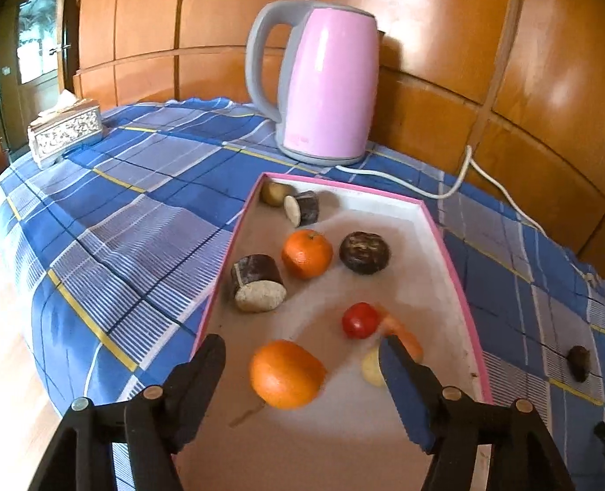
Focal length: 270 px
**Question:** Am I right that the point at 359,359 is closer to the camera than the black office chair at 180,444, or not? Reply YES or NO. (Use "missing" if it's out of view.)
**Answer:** missing

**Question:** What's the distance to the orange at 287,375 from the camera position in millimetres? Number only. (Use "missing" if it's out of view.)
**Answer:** 118

